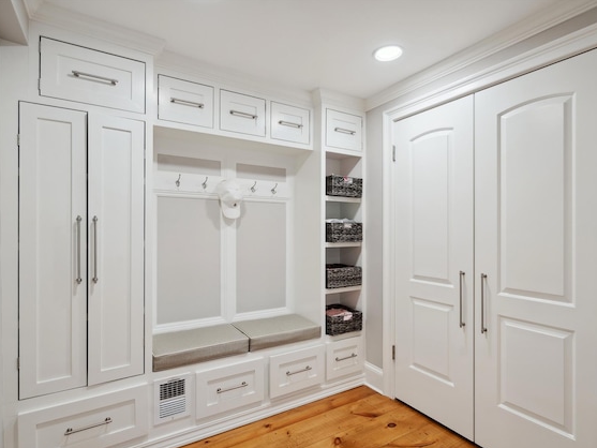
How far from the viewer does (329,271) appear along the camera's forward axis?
2732 mm

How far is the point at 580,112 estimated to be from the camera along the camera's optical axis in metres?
1.59

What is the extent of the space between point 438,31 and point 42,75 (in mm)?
2084

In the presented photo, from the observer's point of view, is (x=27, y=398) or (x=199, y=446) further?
(x=199, y=446)

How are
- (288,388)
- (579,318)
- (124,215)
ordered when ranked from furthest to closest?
(288,388)
(124,215)
(579,318)

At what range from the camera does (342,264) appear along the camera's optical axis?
10.3 ft

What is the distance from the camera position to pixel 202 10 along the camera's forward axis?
1755 mm

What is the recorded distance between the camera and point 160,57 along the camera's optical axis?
86.1 inches

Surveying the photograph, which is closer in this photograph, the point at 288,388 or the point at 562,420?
the point at 562,420

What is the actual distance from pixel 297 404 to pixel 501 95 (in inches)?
97.2

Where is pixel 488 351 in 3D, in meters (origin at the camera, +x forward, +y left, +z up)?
(1.99, -1.12, -0.75)

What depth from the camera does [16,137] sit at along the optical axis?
5.66 ft

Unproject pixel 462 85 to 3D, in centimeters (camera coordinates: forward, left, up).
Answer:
(213, -103, 87)

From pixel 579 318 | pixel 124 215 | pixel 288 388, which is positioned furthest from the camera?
pixel 288 388

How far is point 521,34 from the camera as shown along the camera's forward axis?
181 cm

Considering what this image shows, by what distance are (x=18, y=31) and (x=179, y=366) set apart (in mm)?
1902

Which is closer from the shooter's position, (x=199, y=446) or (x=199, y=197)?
(x=199, y=446)

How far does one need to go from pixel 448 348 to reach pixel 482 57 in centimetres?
182

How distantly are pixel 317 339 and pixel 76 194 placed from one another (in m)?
1.87

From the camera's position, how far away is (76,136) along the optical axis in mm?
1857

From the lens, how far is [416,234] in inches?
96.0

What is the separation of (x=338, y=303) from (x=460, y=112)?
6.23 feet

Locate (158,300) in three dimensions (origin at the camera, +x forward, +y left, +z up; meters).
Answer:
(2.50, 0.99, -0.55)
